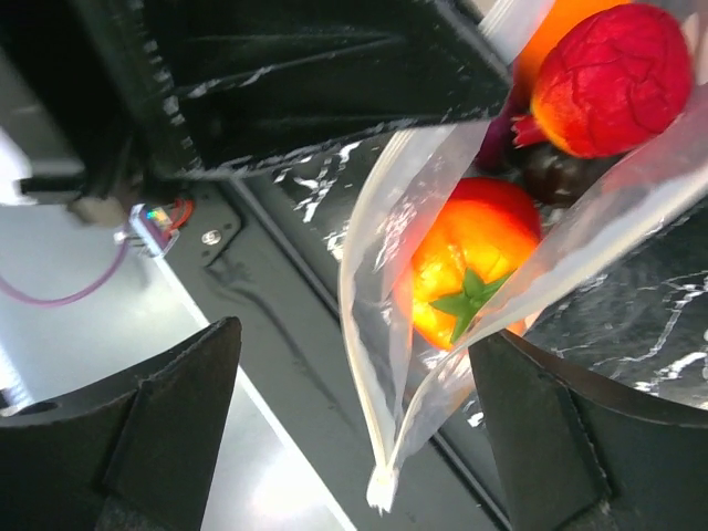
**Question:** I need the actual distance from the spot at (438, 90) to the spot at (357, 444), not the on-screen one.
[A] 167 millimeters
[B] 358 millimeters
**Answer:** B

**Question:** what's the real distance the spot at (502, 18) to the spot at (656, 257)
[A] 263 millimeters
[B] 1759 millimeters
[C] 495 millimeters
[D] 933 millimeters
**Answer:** A

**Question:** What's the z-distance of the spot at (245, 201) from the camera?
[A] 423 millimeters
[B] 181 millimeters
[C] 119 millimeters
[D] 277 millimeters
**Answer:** A

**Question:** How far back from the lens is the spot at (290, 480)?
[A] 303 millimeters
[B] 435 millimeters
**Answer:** B

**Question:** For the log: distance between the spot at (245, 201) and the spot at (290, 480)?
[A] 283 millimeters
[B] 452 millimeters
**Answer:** A

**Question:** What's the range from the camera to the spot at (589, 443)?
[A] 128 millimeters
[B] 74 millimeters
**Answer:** B

